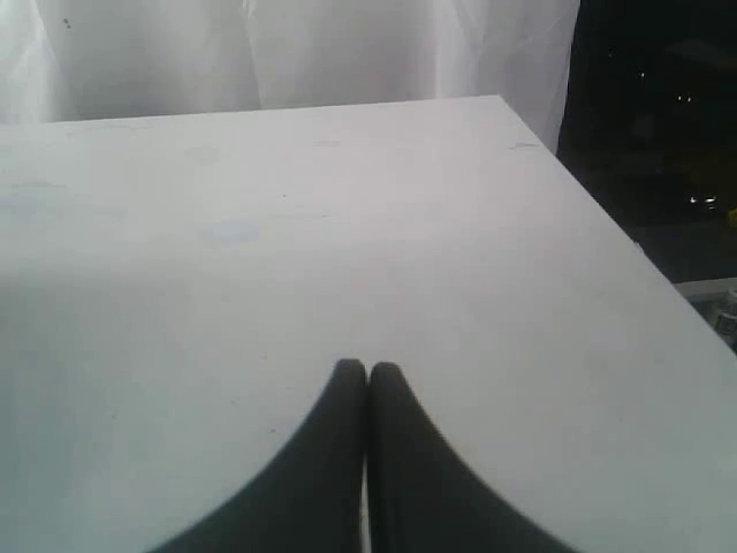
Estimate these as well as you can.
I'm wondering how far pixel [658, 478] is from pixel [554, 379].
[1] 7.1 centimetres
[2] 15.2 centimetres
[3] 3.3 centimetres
1

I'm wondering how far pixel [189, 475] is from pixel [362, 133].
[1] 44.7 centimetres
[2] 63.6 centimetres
1

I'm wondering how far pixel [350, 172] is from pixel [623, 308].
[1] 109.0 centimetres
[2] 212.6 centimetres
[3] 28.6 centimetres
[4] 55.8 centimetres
3

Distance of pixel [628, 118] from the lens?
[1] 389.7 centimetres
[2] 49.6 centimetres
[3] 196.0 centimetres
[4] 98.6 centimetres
3

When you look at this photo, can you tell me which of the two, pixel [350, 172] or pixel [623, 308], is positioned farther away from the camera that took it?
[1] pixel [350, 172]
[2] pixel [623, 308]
1

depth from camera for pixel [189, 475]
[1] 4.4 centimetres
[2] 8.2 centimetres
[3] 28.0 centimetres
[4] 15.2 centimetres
3

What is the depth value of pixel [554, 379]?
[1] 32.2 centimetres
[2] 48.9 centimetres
1

